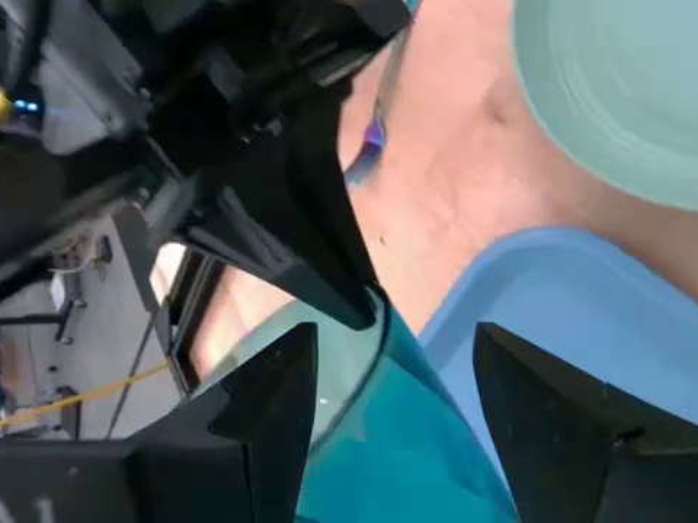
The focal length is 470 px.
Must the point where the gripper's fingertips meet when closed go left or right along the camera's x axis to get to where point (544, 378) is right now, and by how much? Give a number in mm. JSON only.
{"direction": "right", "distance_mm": 19}

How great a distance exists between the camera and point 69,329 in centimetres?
443.5

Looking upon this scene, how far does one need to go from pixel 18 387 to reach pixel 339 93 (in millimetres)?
6289

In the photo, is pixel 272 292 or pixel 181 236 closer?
pixel 181 236

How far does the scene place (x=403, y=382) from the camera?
0.469 ft

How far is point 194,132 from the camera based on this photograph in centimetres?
13.3

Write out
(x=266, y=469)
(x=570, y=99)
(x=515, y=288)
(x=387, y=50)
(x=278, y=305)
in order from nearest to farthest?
(x=266, y=469)
(x=570, y=99)
(x=515, y=288)
(x=387, y=50)
(x=278, y=305)

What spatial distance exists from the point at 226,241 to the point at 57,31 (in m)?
0.075

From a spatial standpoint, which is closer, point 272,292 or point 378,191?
point 378,191

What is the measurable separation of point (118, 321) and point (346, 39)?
12.061ft

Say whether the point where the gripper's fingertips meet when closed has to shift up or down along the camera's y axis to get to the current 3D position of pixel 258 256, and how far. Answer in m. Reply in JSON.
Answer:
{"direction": "up", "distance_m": 0.022}

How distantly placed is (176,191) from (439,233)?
0.240 metres

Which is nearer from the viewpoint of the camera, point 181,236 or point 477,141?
point 181,236

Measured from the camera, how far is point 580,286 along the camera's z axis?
0.869ft

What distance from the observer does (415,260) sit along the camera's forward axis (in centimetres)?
35.9

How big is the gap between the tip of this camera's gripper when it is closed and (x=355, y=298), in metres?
0.055

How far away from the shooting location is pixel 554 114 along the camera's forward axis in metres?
0.254

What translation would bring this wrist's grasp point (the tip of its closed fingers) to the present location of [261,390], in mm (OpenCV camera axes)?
(-26, 0, -37)

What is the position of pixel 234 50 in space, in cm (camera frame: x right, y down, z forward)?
(-3.3, -6.1, 13.7)

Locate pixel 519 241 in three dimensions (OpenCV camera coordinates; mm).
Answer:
(100, -11, 273)

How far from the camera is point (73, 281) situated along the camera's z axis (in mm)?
4221

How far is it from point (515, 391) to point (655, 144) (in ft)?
0.695

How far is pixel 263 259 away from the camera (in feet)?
0.525

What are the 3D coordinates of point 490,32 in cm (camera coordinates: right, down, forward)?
(9.7, -15.6, 31.8)

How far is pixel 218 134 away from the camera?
5.38 inches

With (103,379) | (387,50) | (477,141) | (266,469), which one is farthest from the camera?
(103,379)
